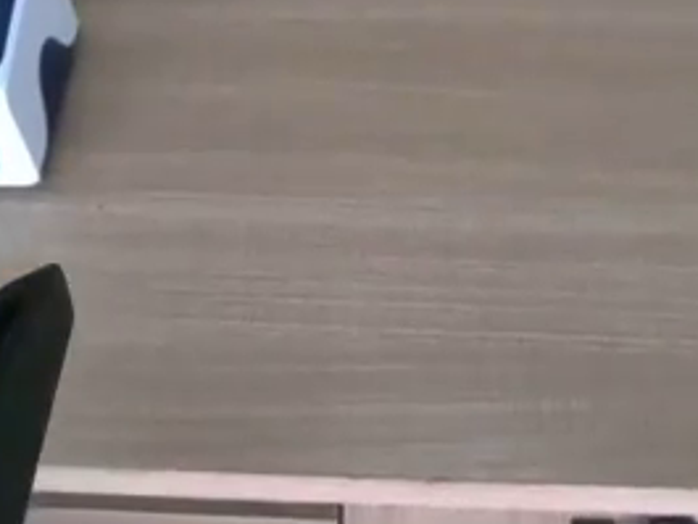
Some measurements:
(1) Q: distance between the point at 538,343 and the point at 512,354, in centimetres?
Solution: 1.3 cm.
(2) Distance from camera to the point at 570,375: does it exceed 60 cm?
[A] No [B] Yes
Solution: A
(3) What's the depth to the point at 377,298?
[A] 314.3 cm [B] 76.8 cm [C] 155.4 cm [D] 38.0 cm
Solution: D
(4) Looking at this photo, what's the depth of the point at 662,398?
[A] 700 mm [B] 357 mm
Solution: B
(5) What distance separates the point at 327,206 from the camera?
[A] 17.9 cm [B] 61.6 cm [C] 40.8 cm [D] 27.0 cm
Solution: C
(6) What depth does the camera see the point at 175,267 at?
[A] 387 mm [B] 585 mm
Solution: A
